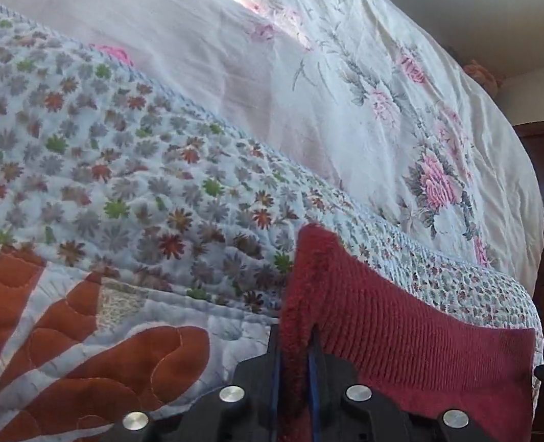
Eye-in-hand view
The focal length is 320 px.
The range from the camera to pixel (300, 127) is 43 cm.
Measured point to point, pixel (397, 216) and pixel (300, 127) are 22 cm apart.
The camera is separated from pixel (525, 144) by 109 cm.
